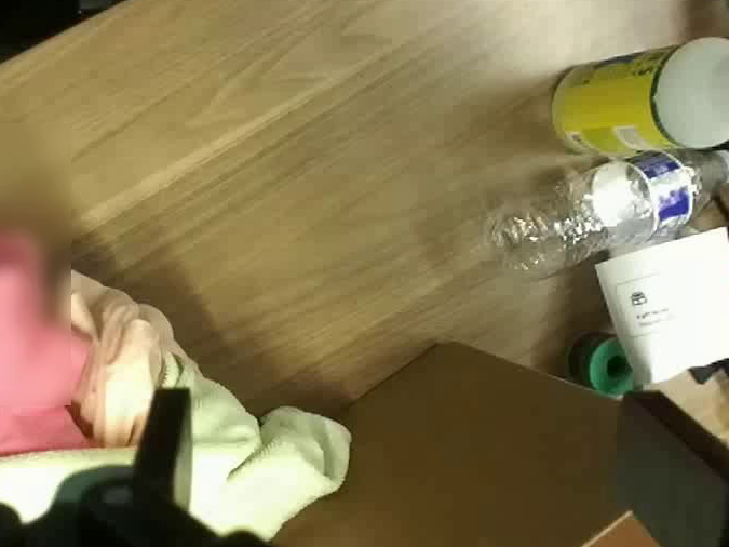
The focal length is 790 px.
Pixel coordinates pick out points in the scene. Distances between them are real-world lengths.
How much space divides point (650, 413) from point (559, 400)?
1.160 ft

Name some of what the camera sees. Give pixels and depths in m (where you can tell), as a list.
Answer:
- spray bottle (685, 95): 0.547 m
- water bottle (626, 197)

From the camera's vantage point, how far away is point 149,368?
1.342ft

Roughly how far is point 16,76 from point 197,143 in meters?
0.125

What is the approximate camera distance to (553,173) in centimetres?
64.8

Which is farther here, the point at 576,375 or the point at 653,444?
the point at 576,375

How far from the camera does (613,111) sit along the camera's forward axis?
23.03 inches

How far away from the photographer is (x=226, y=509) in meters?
0.423

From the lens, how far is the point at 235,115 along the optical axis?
55.1cm

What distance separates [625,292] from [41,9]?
2.989 ft

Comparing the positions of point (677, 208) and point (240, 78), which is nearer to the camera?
point (240, 78)

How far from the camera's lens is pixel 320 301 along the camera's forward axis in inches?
23.26

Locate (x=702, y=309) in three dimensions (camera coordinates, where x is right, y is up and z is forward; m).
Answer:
(0.251, -0.028, 0.636)

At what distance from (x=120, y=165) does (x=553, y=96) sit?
0.334m

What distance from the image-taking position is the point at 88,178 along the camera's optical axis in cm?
51.8

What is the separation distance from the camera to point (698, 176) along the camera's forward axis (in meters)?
0.621

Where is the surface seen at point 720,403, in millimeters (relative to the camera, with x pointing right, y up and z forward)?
(309, -116, 742)

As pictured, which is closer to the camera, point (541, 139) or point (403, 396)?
point (403, 396)
